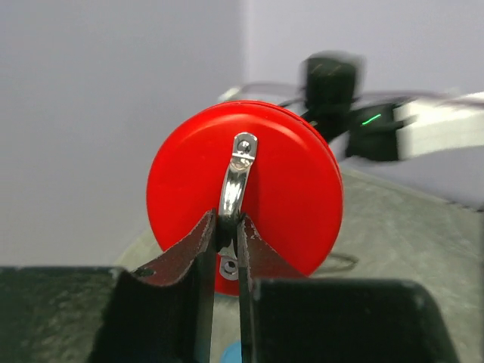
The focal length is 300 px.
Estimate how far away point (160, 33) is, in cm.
57.9
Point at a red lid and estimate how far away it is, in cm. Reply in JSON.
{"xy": [293, 197], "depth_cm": 14.7}
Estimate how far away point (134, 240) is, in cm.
70.1
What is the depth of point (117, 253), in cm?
67.1
